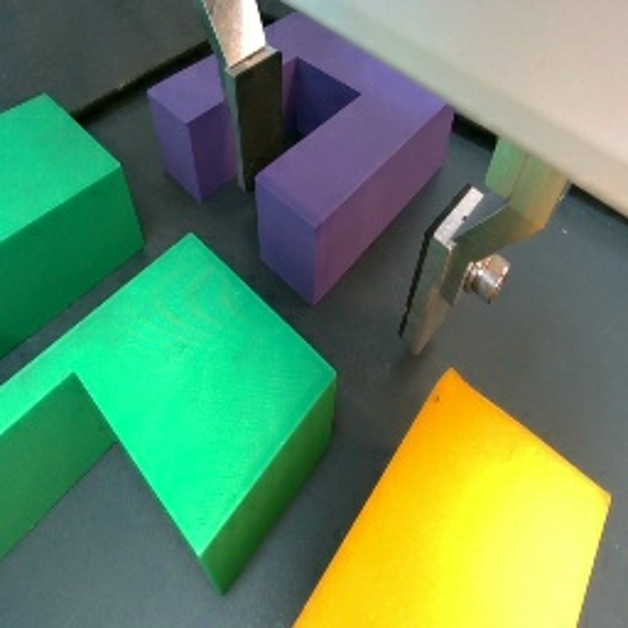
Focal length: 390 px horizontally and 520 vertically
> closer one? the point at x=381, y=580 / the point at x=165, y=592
the point at x=381, y=580
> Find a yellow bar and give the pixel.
x=482, y=521
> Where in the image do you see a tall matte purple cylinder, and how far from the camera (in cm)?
There isn't a tall matte purple cylinder in this view.
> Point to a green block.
x=185, y=381
